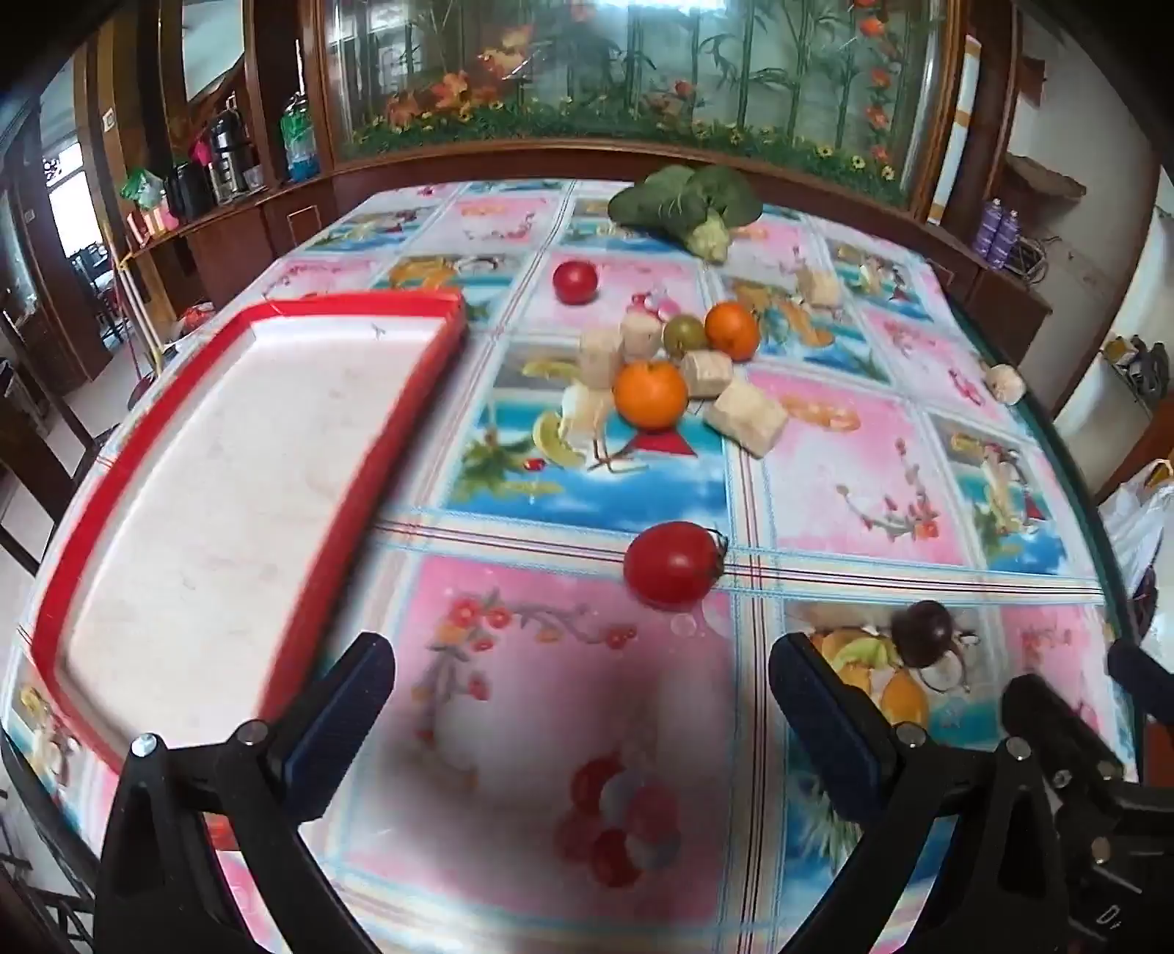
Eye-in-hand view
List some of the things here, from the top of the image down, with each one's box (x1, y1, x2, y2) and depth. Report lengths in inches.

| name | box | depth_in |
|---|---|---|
| green leafy vegetable | [608, 165, 762, 263] | 12.5 |
| red tomato | [553, 261, 599, 305] | 10.6 |
| beige cube | [798, 266, 842, 309] | 11.9 |
| orange fruit | [705, 301, 760, 361] | 9.0 |
| beige cube | [621, 311, 663, 361] | 9.4 |
| green round fruit | [663, 314, 710, 360] | 9.3 |
| beige cube | [578, 329, 624, 390] | 8.4 |
| beige cube | [680, 350, 734, 398] | 8.3 |
| orange fruit | [613, 361, 688, 431] | 7.7 |
| beige cube | [703, 379, 789, 458] | 7.7 |
| red tomato | [624, 521, 728, 611] | 5.7 |
| dark purple fruit | [891, 600, 955, 669] | 5.3 |
| red tomato | [571, 754, 623, 816] | 4.8 |
| red tomato | [591, 829, 641, 888] | 4.1 |

